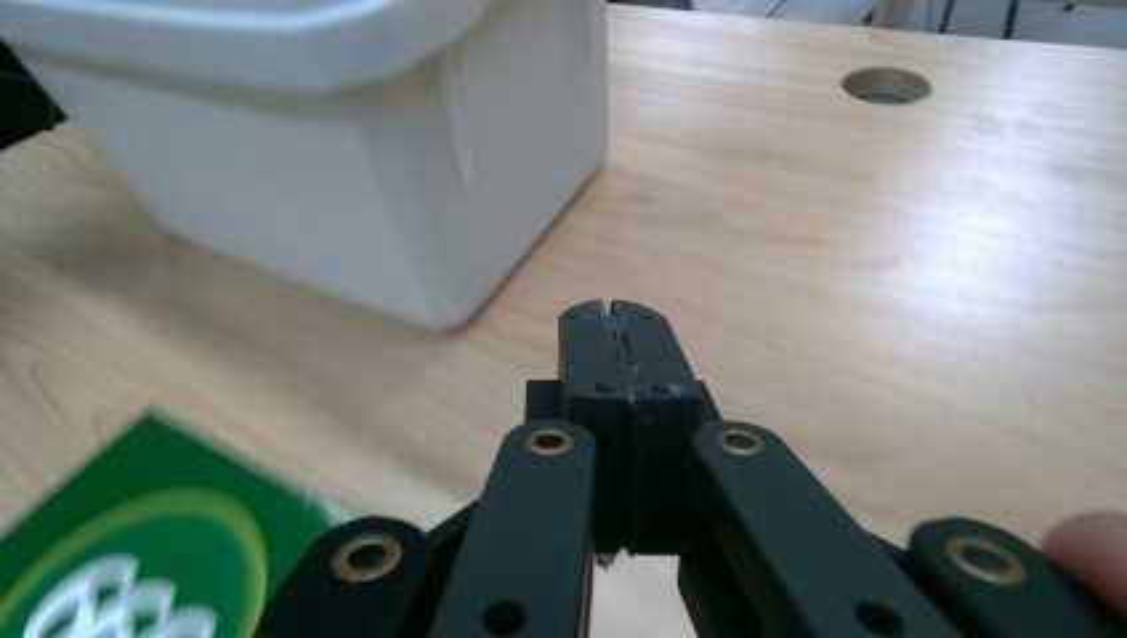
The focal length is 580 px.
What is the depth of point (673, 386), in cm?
8.1
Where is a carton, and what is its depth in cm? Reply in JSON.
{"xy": [136, 551], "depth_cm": 11.3}
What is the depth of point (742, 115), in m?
0.34
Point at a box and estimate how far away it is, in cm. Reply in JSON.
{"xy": [330, 136], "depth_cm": 17.6}
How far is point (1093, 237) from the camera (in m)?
0.24
